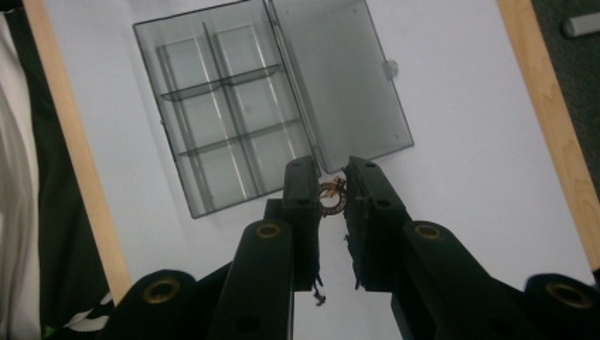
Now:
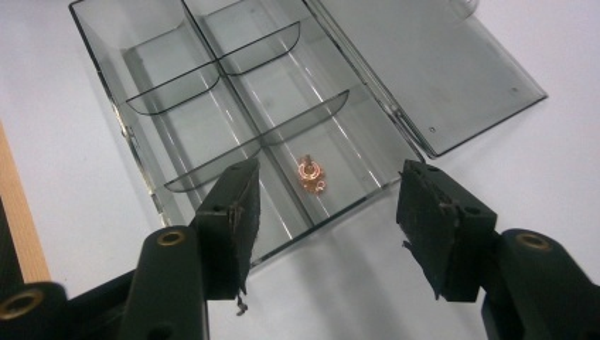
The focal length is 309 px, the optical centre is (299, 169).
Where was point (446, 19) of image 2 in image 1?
[375, 77]
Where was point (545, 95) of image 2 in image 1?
[412, 144]
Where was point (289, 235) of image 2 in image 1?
[244, 195]
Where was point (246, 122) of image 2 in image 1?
[233, 122]
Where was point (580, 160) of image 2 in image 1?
[415, 185]
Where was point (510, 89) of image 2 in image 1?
[395, 135]
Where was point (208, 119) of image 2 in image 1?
[208, 112]
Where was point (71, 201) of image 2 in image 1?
[116, 146]
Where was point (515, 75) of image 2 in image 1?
[401, 126]
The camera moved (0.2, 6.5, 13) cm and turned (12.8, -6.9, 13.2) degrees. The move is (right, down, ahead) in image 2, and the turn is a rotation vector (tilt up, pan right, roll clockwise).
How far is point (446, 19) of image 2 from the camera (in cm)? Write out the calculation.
In image 1: (375, 77)
Lens distortion: small
Without the rotation = (375, 77) rotated by (-12.8, 6.9, -13.2) degrees = (396, 128)
Shift in y = 128 - 19 = 109 px
Pixels from centre = 128 - 169 = -41 px
Depth = (focal length × move down - pixels from centre × move ahead) / shift = (309 × 6.5 - (-41) × 13) / 109 = (2008.5 - (-533)) / 109 = 2541.5 / 109 = 23.3 cm
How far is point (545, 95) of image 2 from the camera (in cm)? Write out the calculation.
In image 1: (412, 144)
Lens distortion: small
Without the rotation = (412, 144) rotated by (-12.8, 6.9, -13.2) degrees = (455, 182)
Shift in x = 455 - 545 = -90 px
Pixels from centre = 455 - 299 = 156 px
Depth = (focal length × move right - pixels from centre × move ahead) / shift = (309 × 0.2 - 156 × 13) / (-90) = (61.8 - 2028) / (-90) = -1966.2 / (-90) = 21.8 cm
